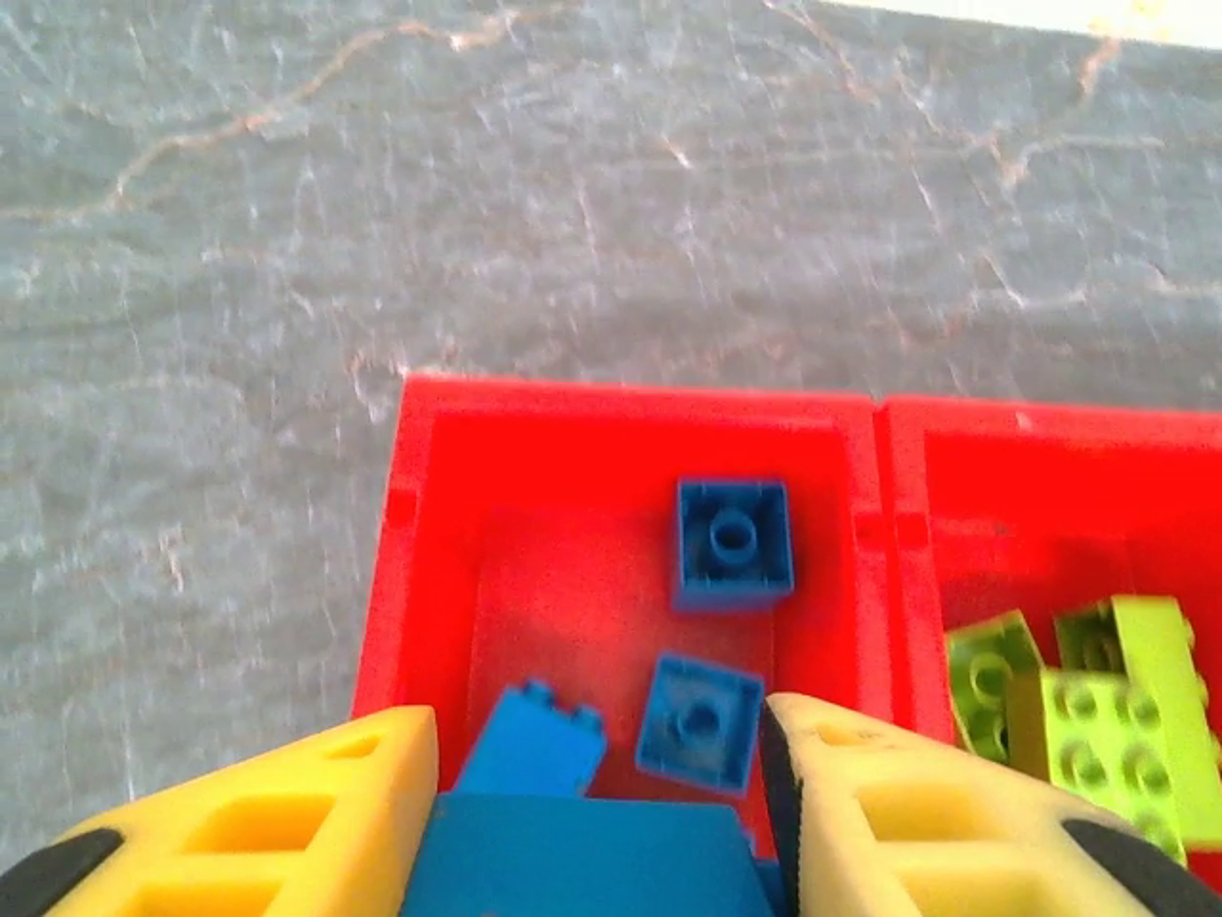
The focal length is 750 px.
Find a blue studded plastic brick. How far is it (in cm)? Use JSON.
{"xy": [701, 711], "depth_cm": 21.9}
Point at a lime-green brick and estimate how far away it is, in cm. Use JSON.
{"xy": [1089, 734], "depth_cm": 19.2}
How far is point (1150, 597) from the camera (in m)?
0.240
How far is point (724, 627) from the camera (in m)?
0.243
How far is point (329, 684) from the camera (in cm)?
24.1
